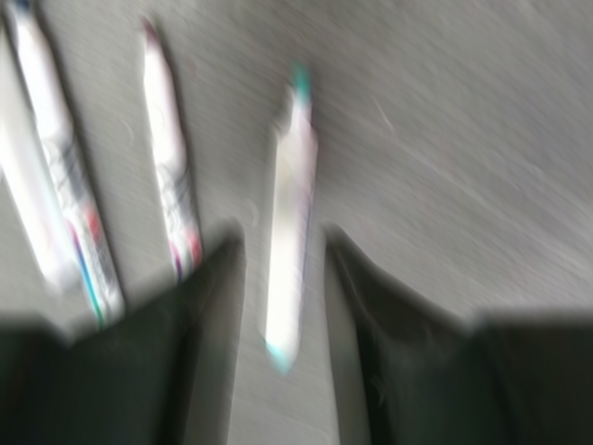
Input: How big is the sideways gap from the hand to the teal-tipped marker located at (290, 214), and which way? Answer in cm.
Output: Right by 0.3 cm
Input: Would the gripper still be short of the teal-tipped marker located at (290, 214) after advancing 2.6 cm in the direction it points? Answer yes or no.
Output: No
